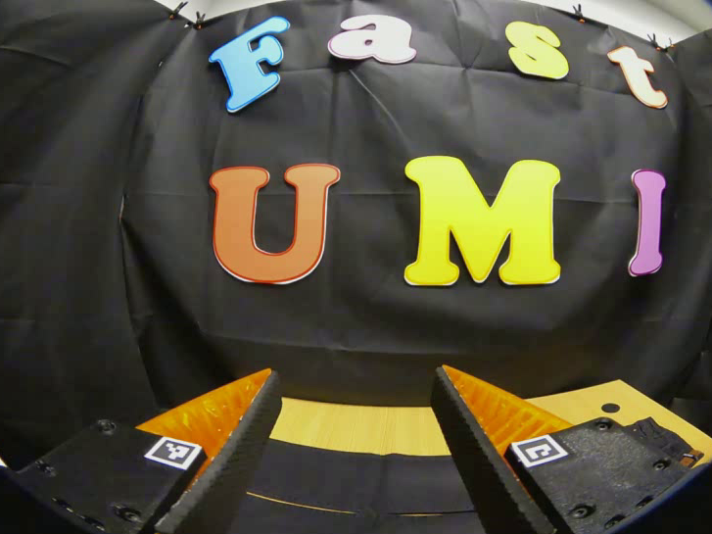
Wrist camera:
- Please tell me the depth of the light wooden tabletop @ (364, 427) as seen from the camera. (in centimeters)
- Approximately 58.8 cm
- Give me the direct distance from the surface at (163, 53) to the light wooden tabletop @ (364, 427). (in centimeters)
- Approximately 130.9 cm
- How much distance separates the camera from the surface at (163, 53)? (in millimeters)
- Approximately 622 mm
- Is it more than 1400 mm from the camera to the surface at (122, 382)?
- No
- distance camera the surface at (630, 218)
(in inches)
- Approximately 22.9 in
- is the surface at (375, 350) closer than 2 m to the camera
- Yes
